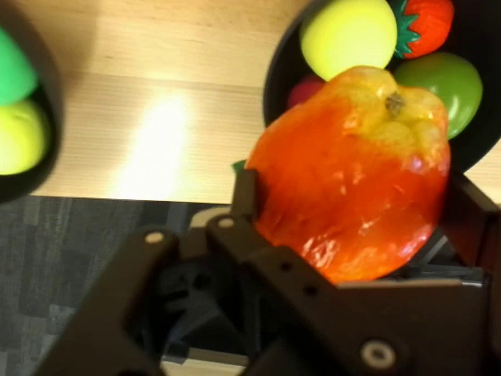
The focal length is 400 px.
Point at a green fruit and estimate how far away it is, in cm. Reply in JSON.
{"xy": [447, 84], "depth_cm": 26.4}
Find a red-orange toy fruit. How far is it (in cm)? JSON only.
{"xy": [352, 183], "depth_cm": 13.1}
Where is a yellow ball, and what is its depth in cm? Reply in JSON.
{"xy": [346, 34], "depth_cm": 23.6}
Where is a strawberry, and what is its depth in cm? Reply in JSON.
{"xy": [429, 21], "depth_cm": 25.3}
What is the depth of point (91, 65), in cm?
29.7
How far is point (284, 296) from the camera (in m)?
0.080
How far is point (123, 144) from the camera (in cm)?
34.1
